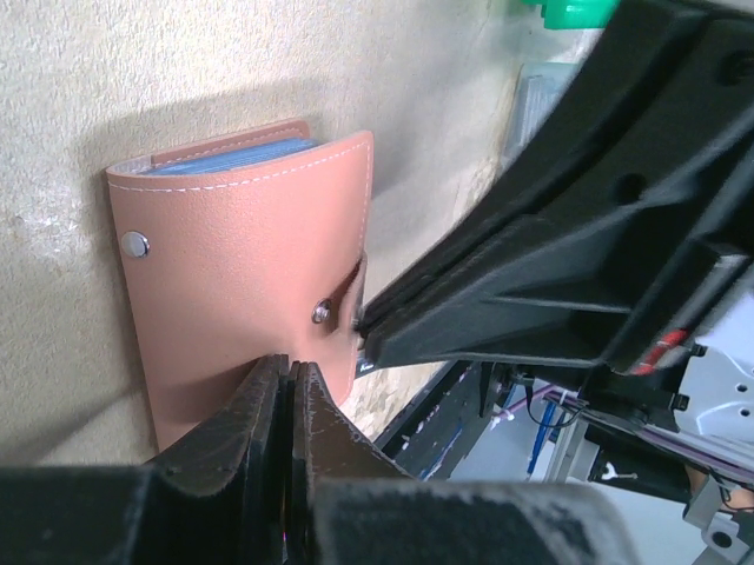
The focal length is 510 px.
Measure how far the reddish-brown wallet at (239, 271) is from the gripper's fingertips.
3.7 centimetres.
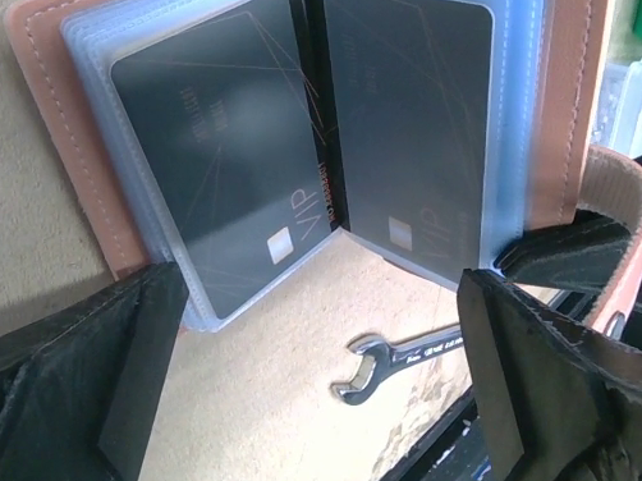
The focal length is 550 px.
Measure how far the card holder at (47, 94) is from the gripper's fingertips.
7.8 centimetres.
